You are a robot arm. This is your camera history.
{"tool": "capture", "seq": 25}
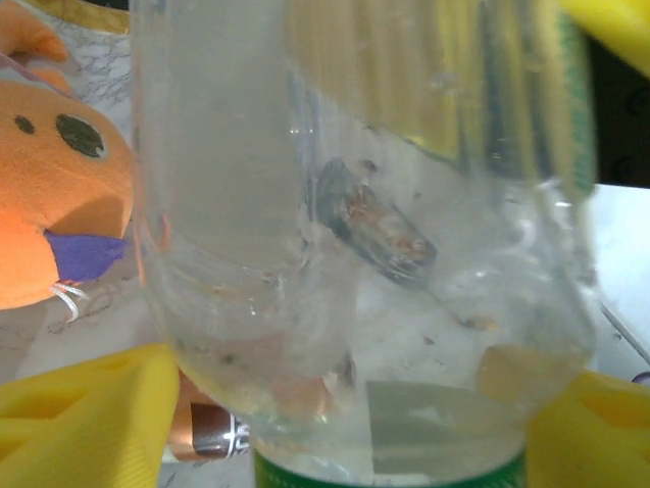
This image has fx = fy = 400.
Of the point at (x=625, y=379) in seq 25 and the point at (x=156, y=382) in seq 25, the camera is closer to the point at (x=156, y=382) in seq 25.
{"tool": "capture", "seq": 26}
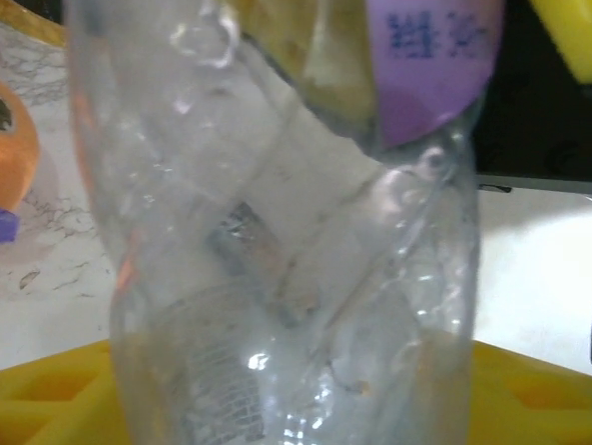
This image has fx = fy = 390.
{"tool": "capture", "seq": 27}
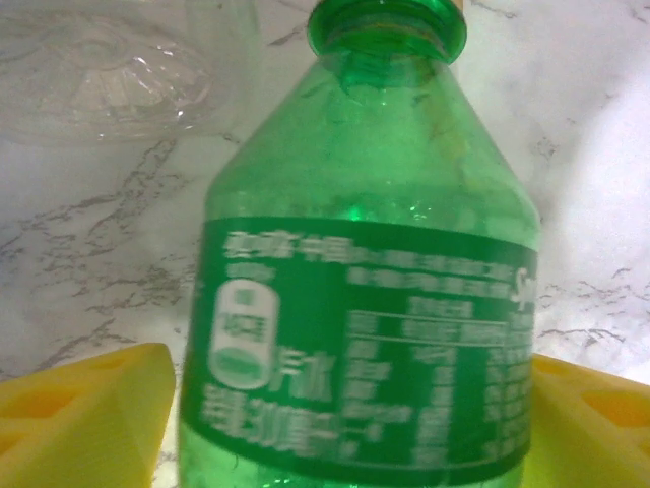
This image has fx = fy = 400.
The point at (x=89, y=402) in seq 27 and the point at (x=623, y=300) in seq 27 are 0.149 m apart.
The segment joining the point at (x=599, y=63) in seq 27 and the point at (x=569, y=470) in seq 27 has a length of 0.129 m.
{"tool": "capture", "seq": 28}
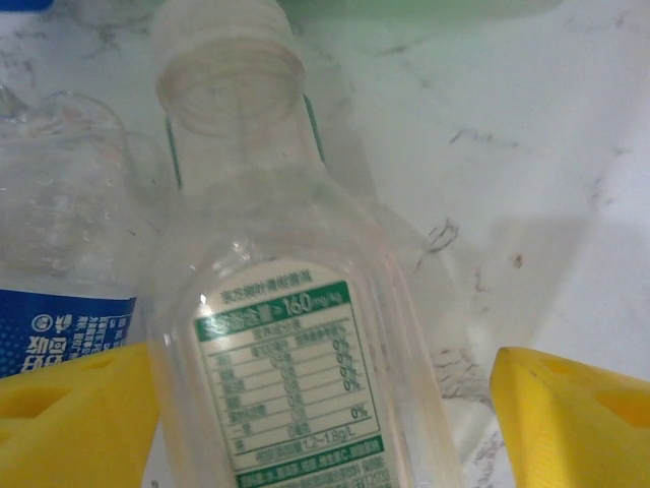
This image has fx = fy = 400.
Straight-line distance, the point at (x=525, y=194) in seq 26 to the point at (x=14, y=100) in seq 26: 0.555 m.
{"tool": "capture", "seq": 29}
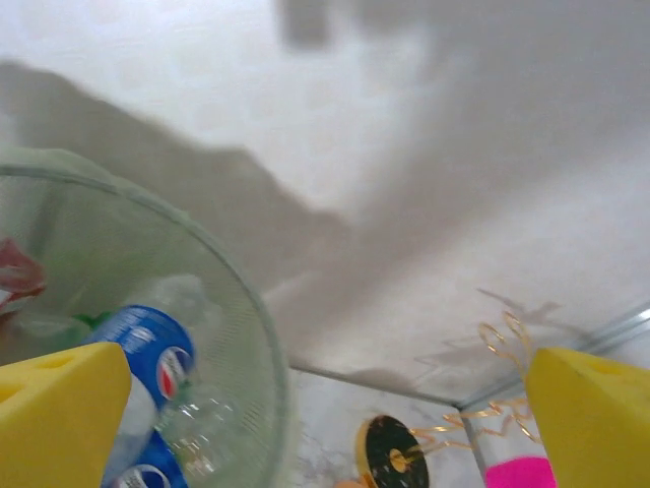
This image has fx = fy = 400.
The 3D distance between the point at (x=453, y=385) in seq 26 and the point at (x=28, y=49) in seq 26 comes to 0.378 m.
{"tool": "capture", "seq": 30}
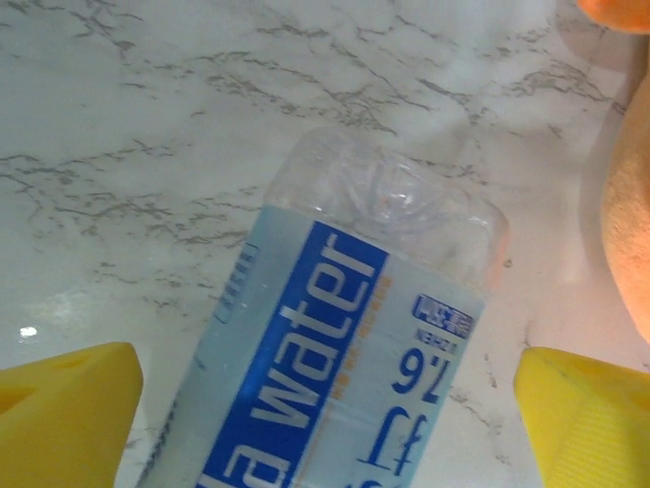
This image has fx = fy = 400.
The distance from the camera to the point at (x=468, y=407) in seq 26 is 0.068 m.
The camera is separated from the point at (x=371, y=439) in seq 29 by 0.656 m.
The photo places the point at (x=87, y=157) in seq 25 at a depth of 0.167 m.
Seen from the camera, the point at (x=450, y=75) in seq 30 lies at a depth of 0.144 m.
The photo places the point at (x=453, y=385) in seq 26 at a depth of 0.074 m.
